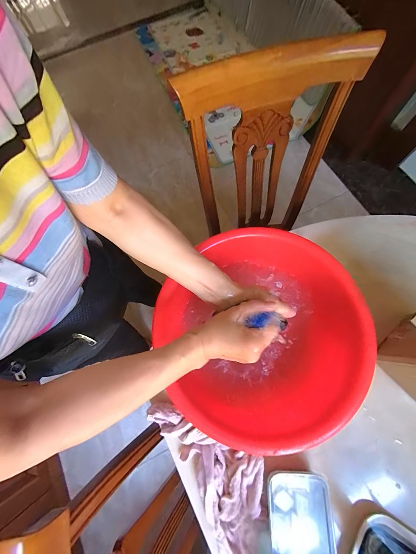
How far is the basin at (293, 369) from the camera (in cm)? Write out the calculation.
Opposite edges: (264, 228), (264, 456)
Actual size: about 45.3 cm
Size in pixels = 456 - 228 = 228 px
Focal length: about 230 px
Distance from the camera = focal length * actual size / size in pixels = 230 * 45.3 / 228 = 45.7 cm
